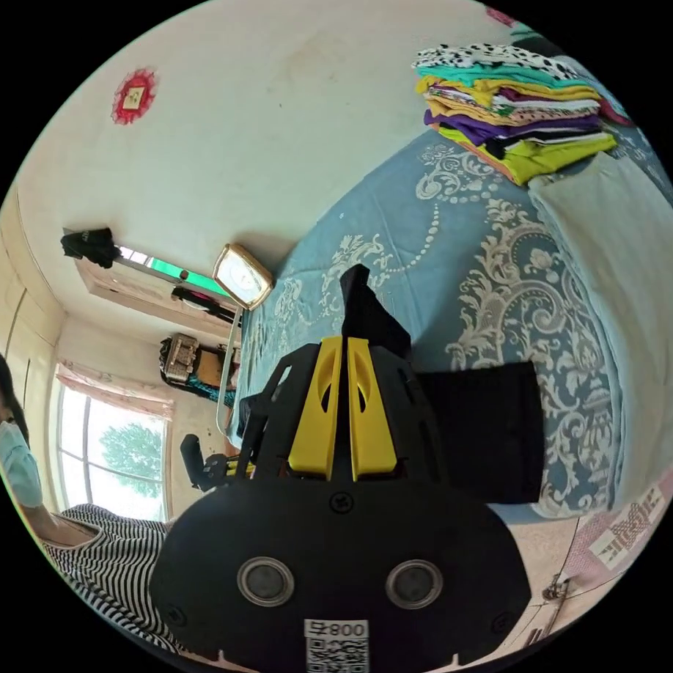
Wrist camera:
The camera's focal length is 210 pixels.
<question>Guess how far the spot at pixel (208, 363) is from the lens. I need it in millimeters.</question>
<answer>2191 mm</answer>
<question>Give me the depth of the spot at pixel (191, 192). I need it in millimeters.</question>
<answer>634 mm</answer>
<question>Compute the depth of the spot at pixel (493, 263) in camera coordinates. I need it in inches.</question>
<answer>9.5 in</answer>
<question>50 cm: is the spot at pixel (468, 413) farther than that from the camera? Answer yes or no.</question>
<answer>No</answer>
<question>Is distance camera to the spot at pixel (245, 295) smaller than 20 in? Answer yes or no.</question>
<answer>No</answer>
